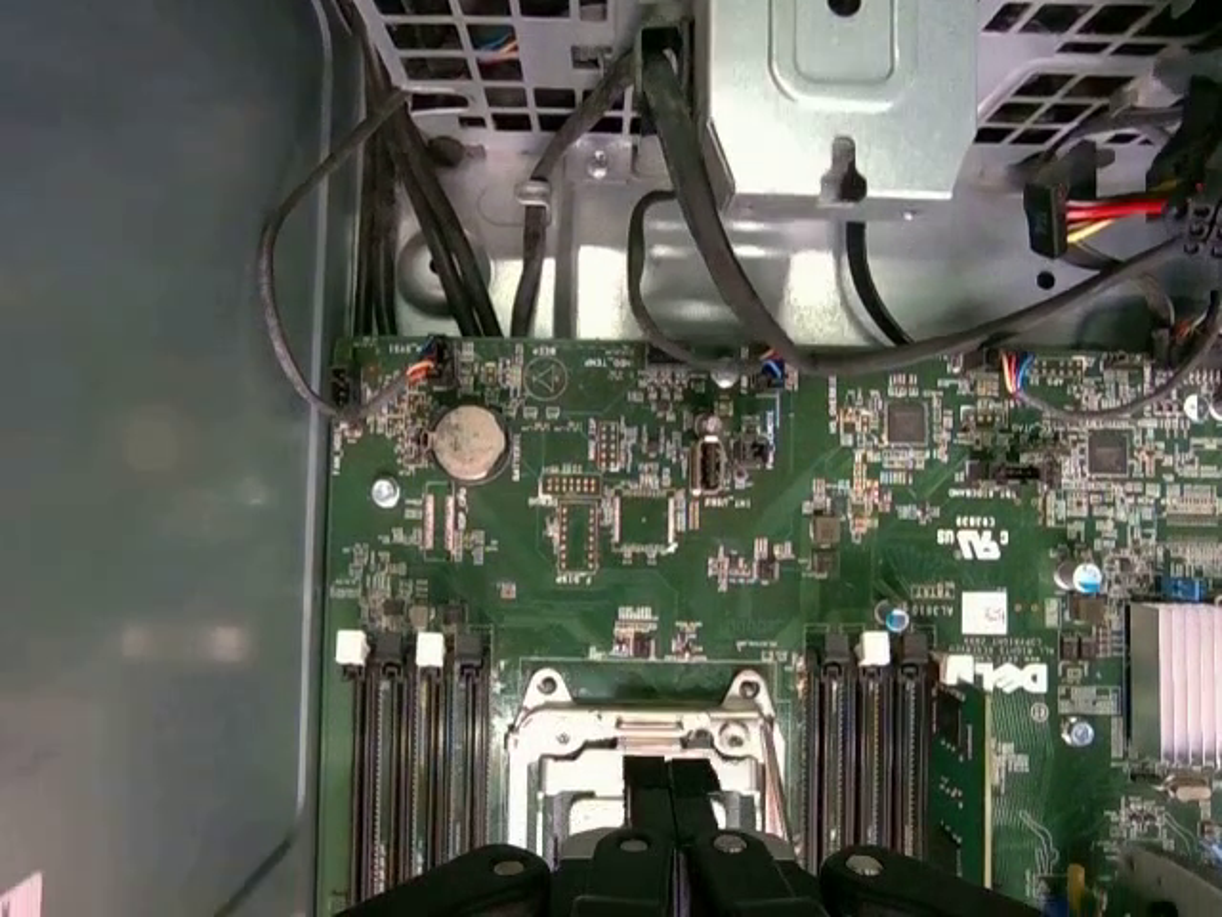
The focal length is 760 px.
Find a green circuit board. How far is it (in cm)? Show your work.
Pixel: (673, 530)
Opposite edges: (326, 626), (1126, 628)
Apparent size = sqrt((1126 - 326)^2 + (628 - 626)^2) = 800 px
True size ≈ 22.5 cm
Depth = focal length * true size / apparent size = 760 * 22.5 / 800 = 21.4 cm
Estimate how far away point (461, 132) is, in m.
0.22
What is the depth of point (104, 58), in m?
0.12
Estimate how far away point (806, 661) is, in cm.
21.0
